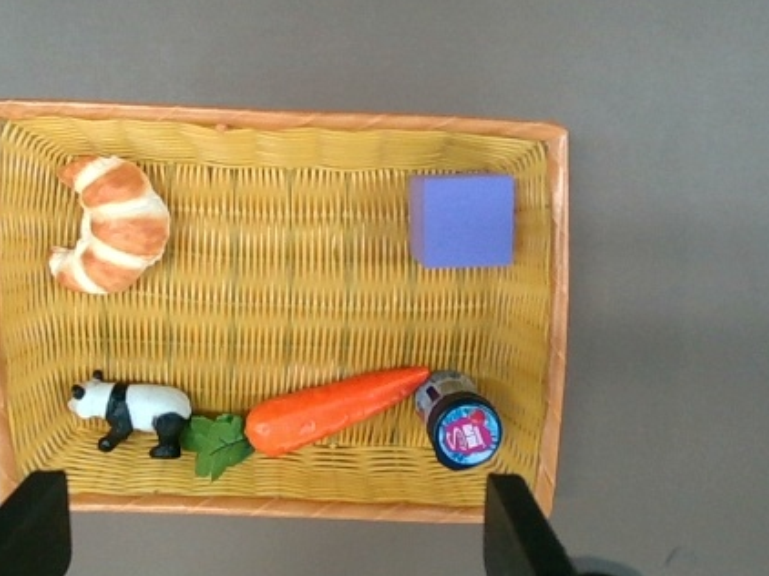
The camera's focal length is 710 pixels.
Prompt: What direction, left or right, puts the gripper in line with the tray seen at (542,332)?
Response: right

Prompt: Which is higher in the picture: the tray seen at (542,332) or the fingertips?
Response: the tray seen at (542,332)

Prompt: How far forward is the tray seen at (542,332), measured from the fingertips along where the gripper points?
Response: about 32.9 cm

